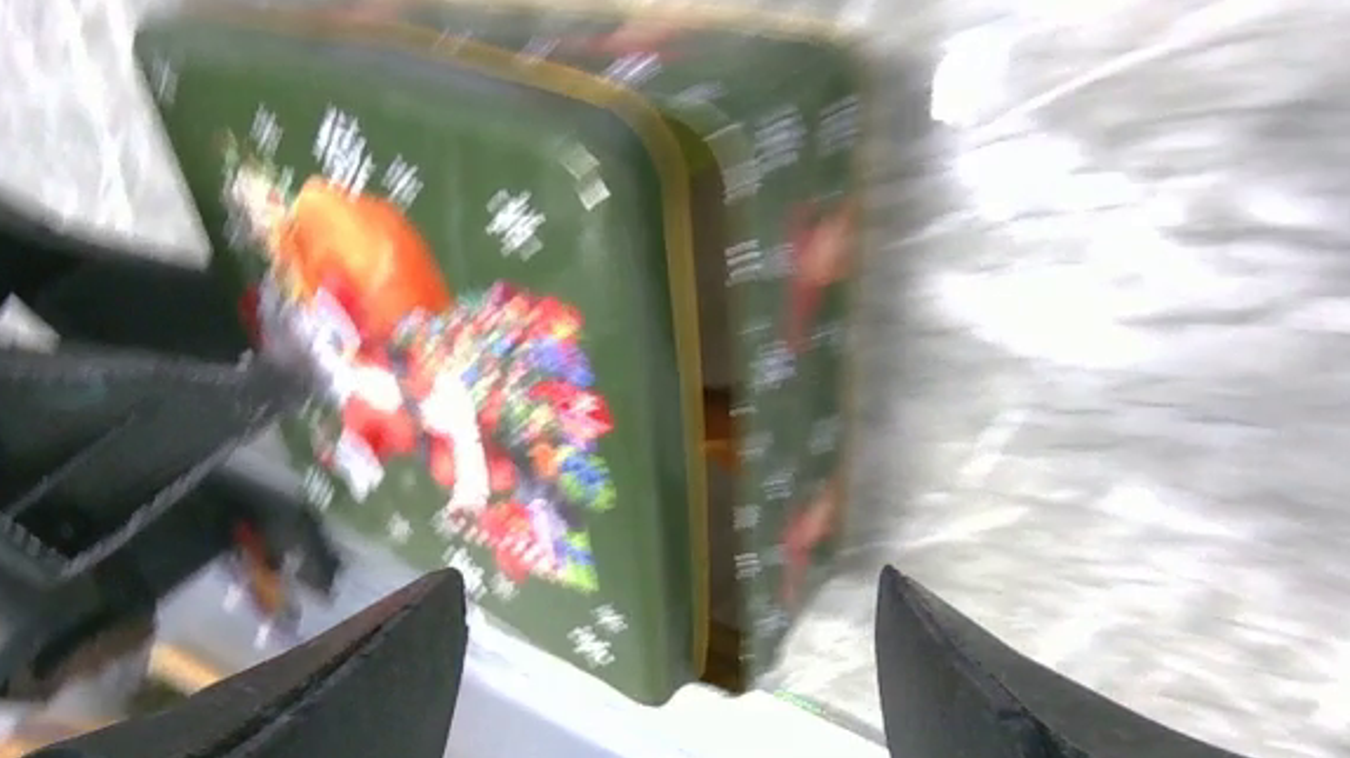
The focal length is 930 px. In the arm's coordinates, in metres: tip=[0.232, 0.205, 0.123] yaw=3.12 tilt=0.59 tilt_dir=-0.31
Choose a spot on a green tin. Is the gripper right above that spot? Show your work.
Green tin: at (546, 236)
Going straight down, the gripper lands at: (931, 296)
Offset right in the image ~ -0.054 m
Offset up in the image ~ 0.031 m
Image right, in the arm's axes = (cos(yaw), sin(yaw)) = (cos(3.12), sin(3.12)) = (-1.000, 0.022)
Image up, in the arm's axes = (-sin(yaw), cos(yaw)) = (-0.022, -1.000)
Move = offset right * image right + offset up * image up = -0.054 * (-1.000, 0.022) + 0.031 * (-0.022, -1.000) = (0.053, -0.032) m
Goal = tip + move = (0.232, 0.205) + (0.053, -0.032) = (0.285, 0.173) m
Length of the move = sqrt(0.053**2 + (-0.032)**2) = 0.062 m
Lined up (within 0.02 m)? 0.062 >= 0.02, so no
